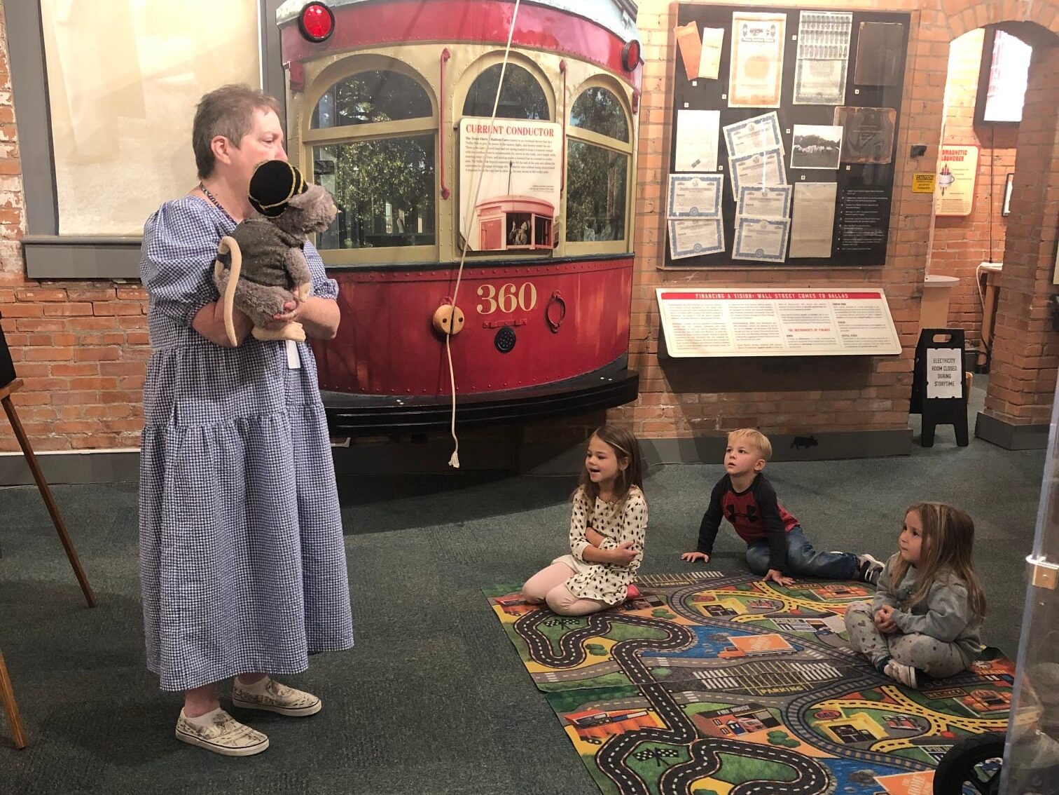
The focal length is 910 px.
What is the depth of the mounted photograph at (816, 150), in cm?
493.4
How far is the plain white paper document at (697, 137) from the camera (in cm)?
478.5
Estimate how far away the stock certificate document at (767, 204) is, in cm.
493.0
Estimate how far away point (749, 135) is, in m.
4.840
